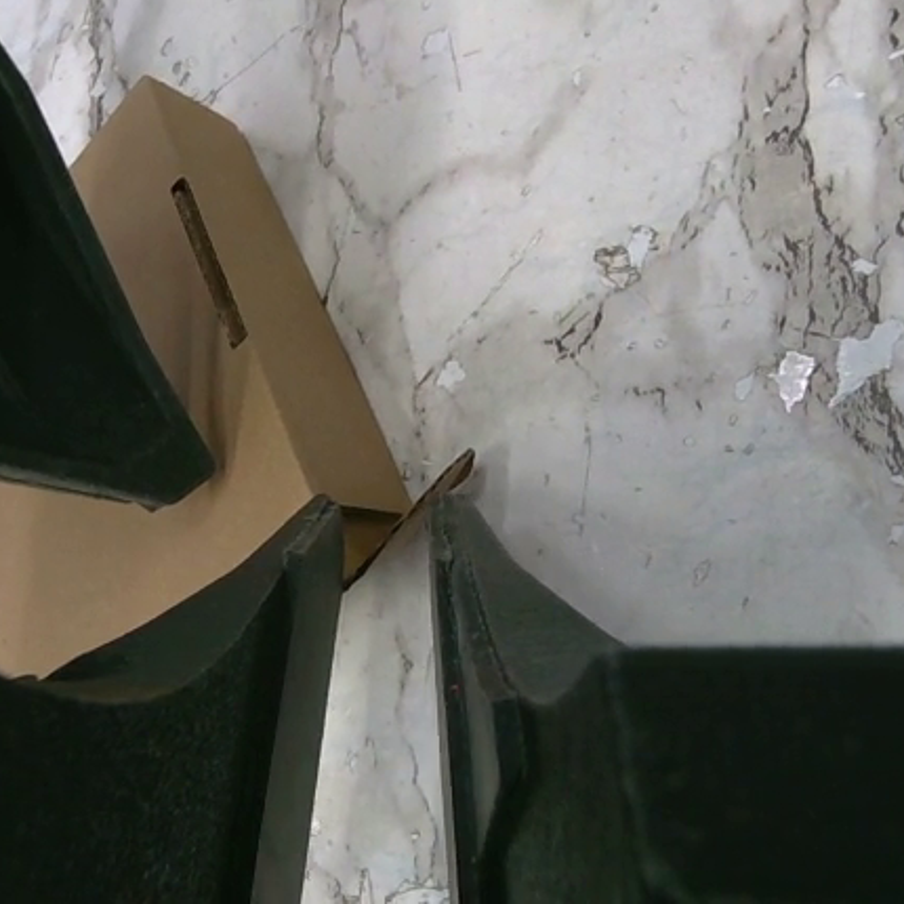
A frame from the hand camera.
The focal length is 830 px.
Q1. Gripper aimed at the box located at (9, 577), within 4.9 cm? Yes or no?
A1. no

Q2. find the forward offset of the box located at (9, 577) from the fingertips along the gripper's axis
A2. 13 mm

